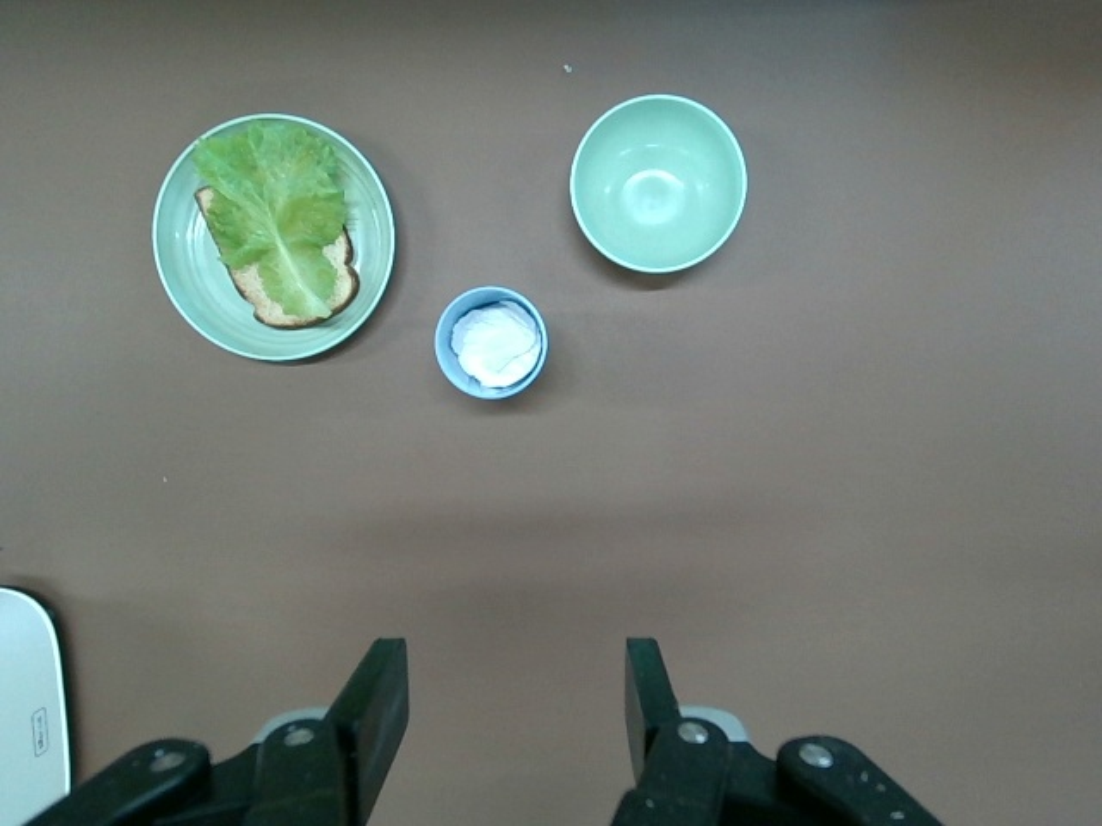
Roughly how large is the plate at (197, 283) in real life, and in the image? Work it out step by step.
Real span: about 19.5 cm
Opposite edges: (185, 149), (361, 324)
Span in pixels = sqrt((361 - 185)^2 + (324 - 149)^2) = 248 px
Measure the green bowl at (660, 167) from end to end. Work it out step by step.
Real span: about 13.3 cm
Opposite edges: (658, 95), (658, 272)
Span in pixels = 272 - 95 = 177 px
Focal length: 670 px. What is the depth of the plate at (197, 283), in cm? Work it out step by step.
Distance = focal length * real span / span in pixels = 670 * 19.5 / 248 = 52.7 cm
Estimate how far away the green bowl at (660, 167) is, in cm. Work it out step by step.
Distance = focal length * real span / span in pixels = 670 * 13.3 / 177 = 50.3 cm
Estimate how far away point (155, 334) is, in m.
0.57
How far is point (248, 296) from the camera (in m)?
0.55
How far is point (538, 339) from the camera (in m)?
0.52
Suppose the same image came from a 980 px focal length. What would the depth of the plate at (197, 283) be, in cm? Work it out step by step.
Distance = focal length * real span / span in pixels = 980 * 19.5 / 248 = 77.1 cm
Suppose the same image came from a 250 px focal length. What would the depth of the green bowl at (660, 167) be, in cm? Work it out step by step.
Distance = focal length * real span / span in pixels = 250 * 13.3 / 177 = 18.8 cm
